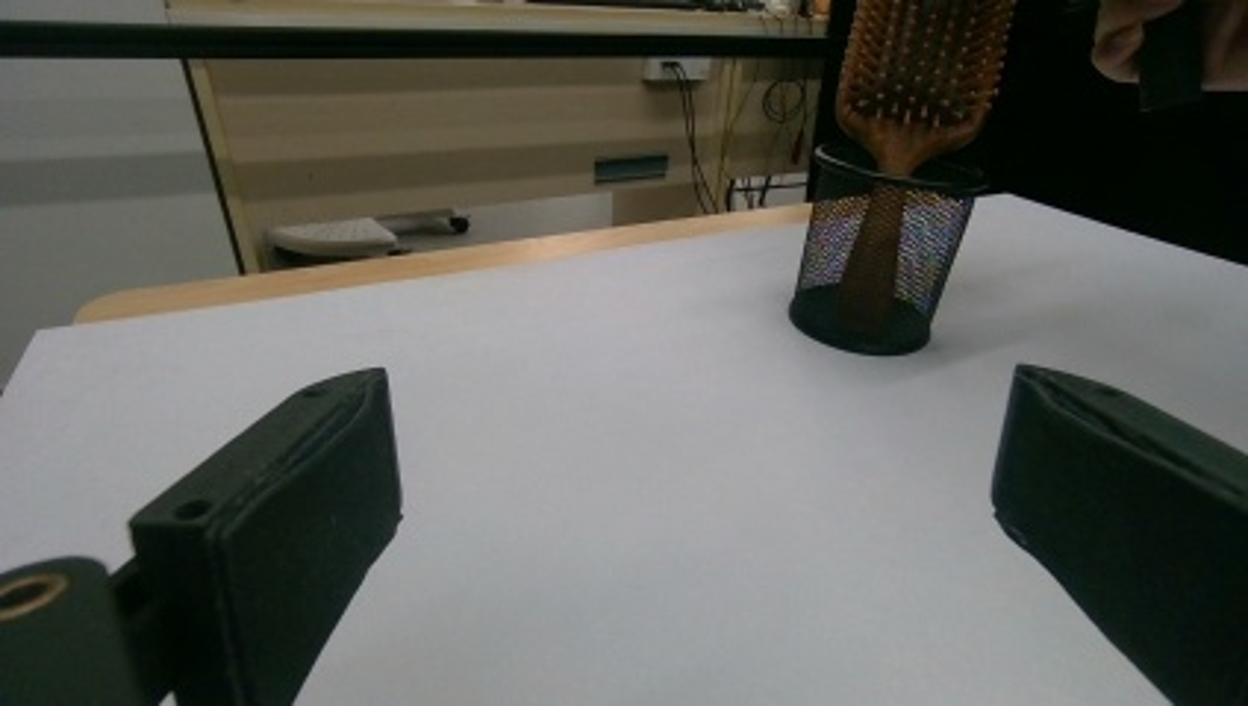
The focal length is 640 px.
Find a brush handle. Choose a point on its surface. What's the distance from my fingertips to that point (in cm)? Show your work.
Where the fingertips would meet: at (679, 395), depth ≈ 11.4 cm
Brush handle: at (869, 280), depth ≈ 34.0 cm
Forward = object depth - fingertip depth = 34.0 - 11.4 = 22.6 cm
Right of the fingertips ≈ 12.1 cm
Down from the fingertips ≈ -4.6 cm
Straight-line distance = √(forward² + right² + down²) = √(22.6² + 12.1² + (-4.6)²) = 26.0 cm
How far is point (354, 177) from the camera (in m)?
1.343
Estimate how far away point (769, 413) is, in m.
0.302
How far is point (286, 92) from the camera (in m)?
1.200
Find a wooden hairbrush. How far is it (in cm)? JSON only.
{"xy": [925, 54], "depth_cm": 34.2}
